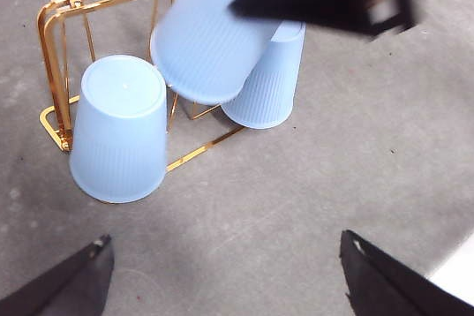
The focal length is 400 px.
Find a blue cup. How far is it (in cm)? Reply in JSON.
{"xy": [118, 156], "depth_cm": 30.0}
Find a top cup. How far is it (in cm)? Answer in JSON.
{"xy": [206, 48], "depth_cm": 27.2}
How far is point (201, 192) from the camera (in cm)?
41.5
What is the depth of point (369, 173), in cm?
48.1
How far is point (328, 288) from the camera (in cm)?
39.1
